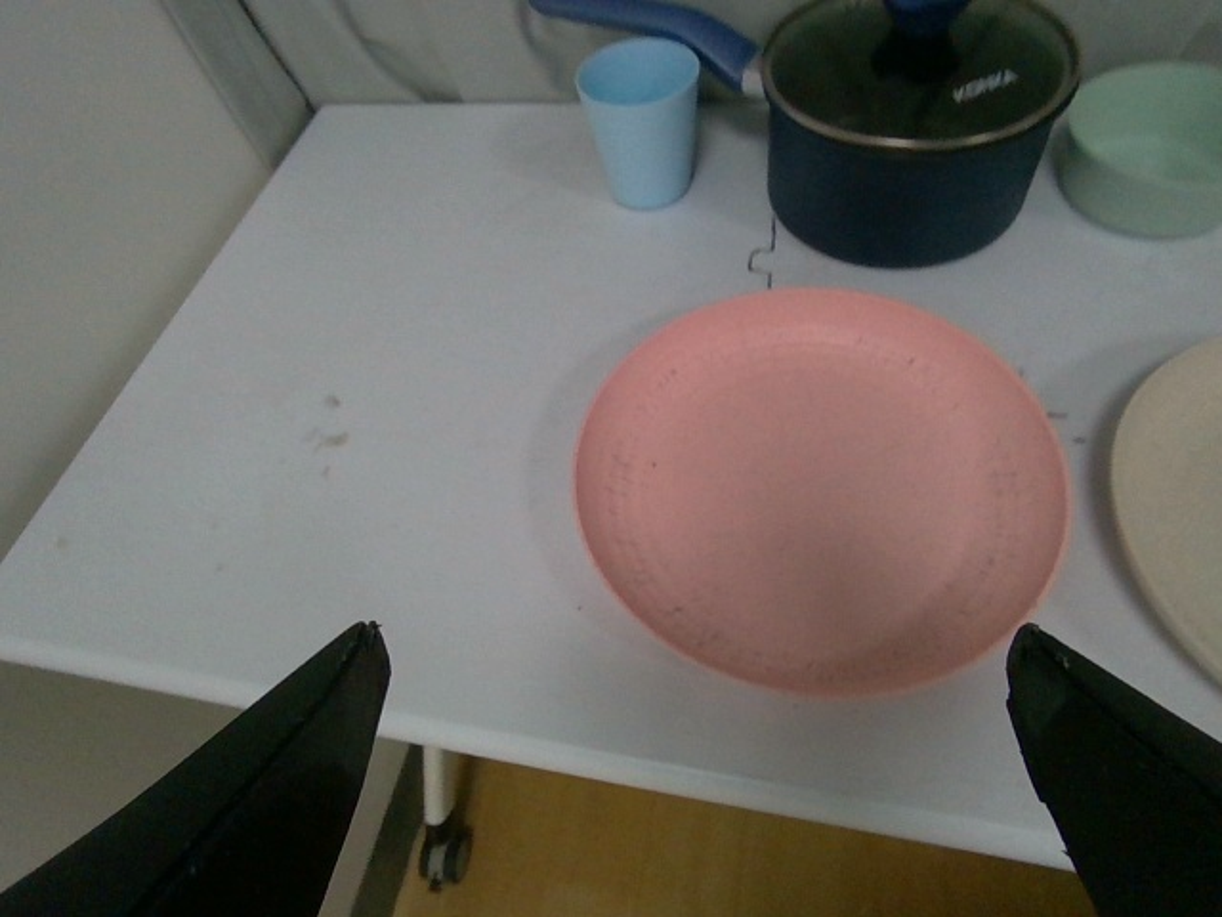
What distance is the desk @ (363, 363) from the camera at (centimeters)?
48.2 cm

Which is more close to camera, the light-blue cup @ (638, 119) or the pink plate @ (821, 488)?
the pink plate

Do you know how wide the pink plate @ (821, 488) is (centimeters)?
22.7 cm

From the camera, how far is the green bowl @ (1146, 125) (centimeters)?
48.2 cm

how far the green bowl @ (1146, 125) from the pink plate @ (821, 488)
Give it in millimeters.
342 mm

